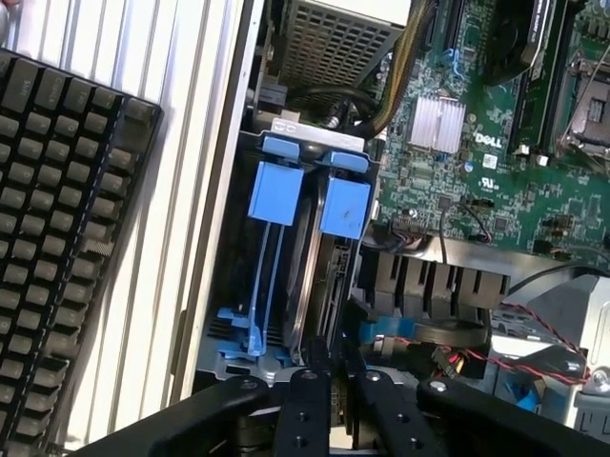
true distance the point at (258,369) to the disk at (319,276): 5.8 cm.
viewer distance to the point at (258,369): 19.1 cm.
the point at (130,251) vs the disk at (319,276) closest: The disk at (319,276).
